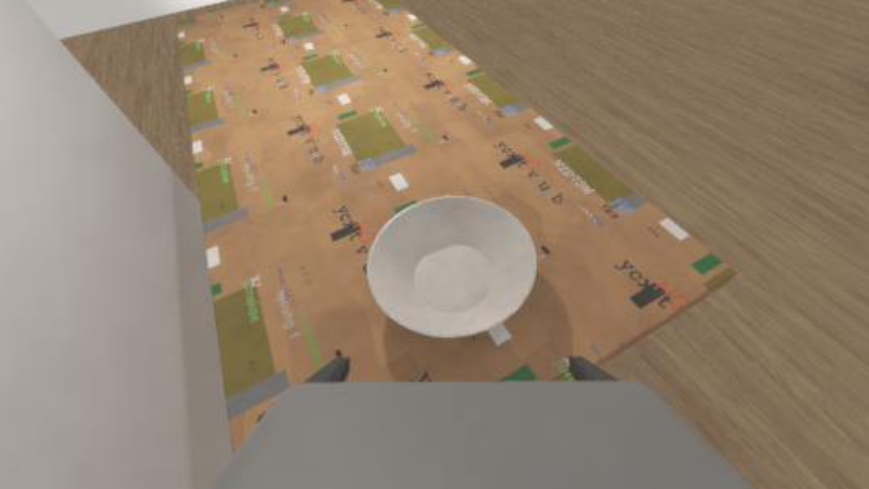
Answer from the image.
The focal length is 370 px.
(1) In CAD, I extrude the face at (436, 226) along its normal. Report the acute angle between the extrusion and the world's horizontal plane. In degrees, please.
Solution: 46
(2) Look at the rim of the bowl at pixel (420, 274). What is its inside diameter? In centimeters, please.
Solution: 17.2
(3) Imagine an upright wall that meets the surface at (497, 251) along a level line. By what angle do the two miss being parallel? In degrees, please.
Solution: 46
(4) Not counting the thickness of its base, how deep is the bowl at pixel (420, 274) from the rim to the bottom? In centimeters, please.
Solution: 4.0
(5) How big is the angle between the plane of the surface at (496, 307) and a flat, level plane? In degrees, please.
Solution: 44
